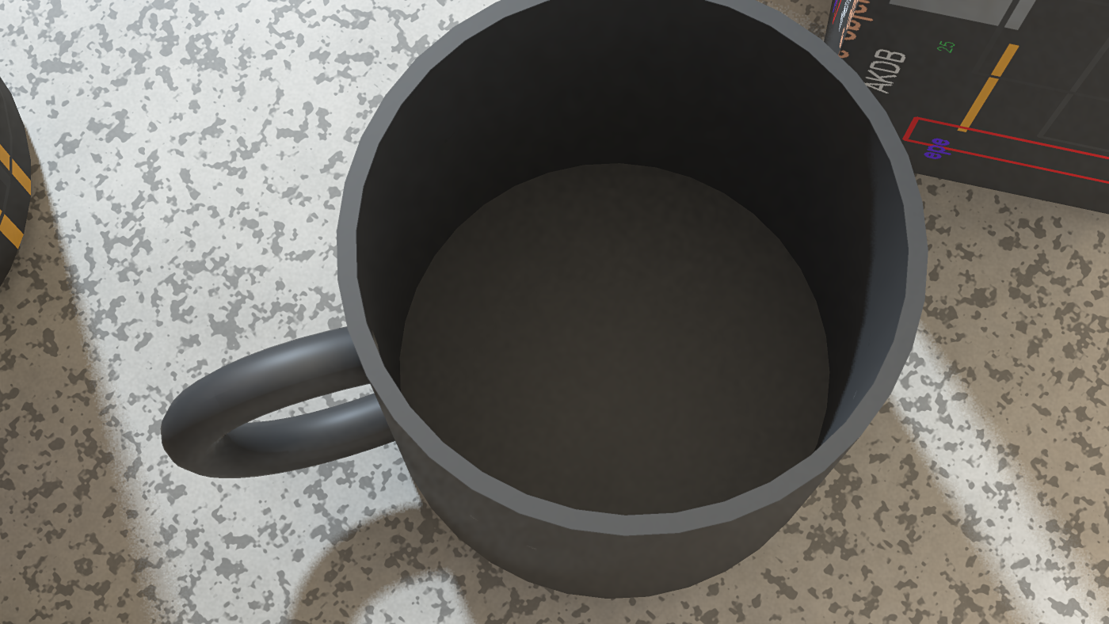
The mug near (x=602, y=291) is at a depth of 0.346 m.
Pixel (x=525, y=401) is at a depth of 0.340 m.
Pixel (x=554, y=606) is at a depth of 0.333 m.
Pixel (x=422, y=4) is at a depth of 0.367 m.
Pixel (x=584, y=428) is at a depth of 0.338 m.
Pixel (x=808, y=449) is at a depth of 0.337 m.
